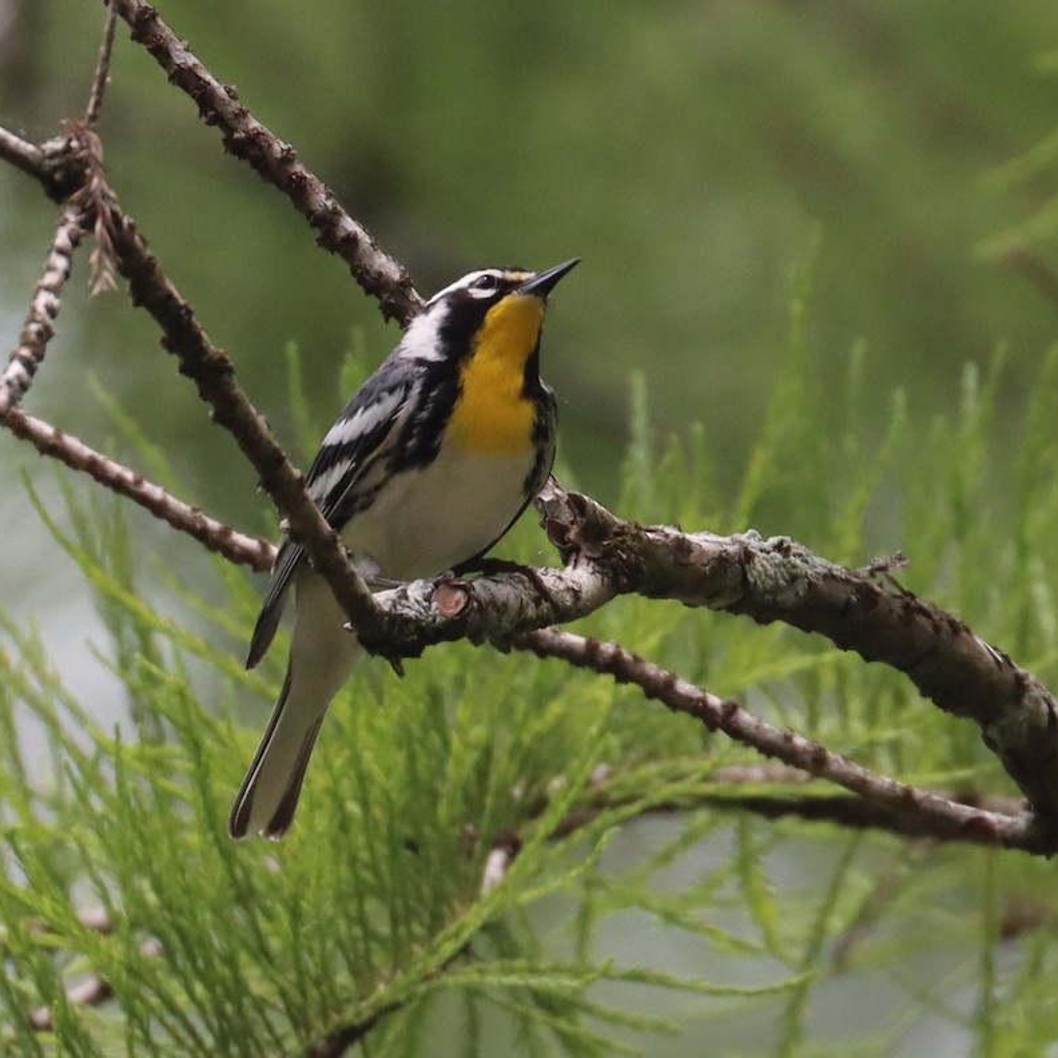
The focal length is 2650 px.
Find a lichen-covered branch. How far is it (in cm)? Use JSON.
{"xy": [790, 601], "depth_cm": 46.8}
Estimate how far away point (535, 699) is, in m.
0.57
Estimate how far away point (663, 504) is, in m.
0.60
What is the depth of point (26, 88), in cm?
79.4
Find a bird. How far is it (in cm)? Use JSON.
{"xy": [408, 494], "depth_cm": 59.7}
